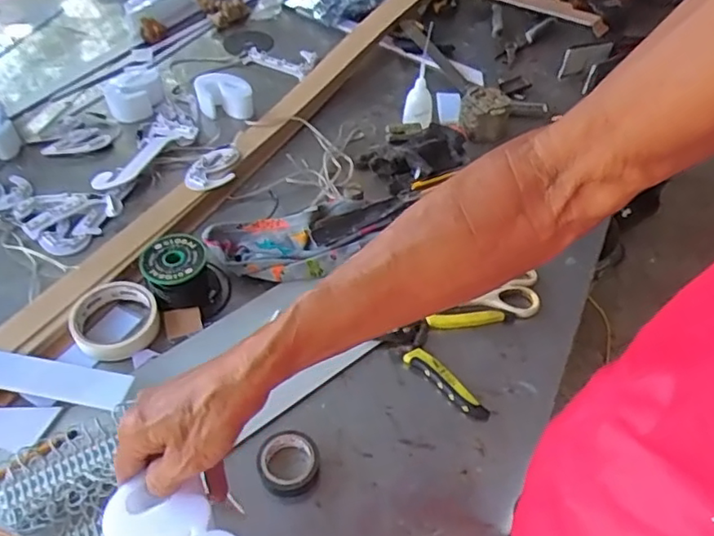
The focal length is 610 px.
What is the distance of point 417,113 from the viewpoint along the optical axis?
36.15 inches

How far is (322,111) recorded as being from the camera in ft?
3.217

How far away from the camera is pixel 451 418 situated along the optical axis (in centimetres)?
60.7

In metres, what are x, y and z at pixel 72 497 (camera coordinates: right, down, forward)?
(-0.246, 0.198, 0.524)

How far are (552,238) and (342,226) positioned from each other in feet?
1.190

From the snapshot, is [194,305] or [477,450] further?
[194,305]

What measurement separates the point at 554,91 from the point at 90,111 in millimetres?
754

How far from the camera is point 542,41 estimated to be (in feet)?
3.704

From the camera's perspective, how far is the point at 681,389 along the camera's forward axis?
28.7 centimetres

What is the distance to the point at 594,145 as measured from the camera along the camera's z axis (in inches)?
13.68

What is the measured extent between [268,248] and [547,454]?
0.446 m

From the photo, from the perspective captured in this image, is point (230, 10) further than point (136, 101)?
Yes

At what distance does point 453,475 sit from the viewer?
1.856ft

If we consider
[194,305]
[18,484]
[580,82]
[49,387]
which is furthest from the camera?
[580,82]

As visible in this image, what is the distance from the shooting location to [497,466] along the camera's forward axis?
1.871ft

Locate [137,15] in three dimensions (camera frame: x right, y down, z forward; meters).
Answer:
(-0.395, -0.453, 1.092)

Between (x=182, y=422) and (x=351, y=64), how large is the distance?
0.786m

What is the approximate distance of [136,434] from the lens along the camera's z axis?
39.7 cm

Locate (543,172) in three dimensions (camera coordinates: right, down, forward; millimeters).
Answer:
(116, -59, 377)

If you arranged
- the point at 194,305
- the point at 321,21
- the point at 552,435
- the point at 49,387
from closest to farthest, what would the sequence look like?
the point at 552,435
the point at 49,387
the point at 194,305
the point at 321,21

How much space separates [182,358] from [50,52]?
0.683 meters

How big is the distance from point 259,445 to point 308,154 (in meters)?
0.457

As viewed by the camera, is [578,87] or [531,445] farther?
[578,87]
